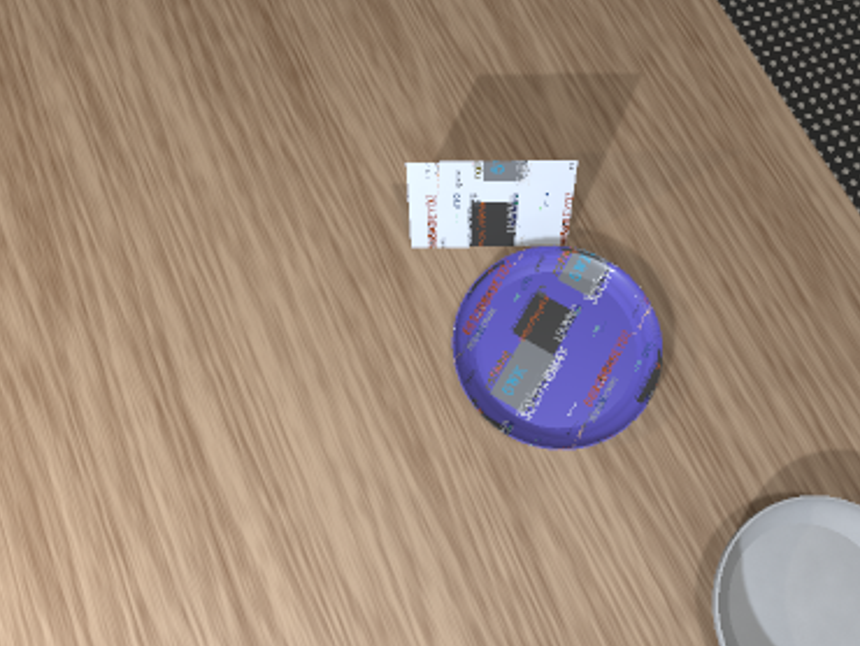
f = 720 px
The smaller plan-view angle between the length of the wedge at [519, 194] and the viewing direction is 86°.
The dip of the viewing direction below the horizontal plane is 73°.
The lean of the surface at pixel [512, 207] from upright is 28°.
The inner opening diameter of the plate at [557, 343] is 141 mm.
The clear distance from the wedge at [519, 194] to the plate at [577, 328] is 11 mm.
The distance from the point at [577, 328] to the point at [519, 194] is 101 mm.
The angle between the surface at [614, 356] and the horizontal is 0°.
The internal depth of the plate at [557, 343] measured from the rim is 10 mm.
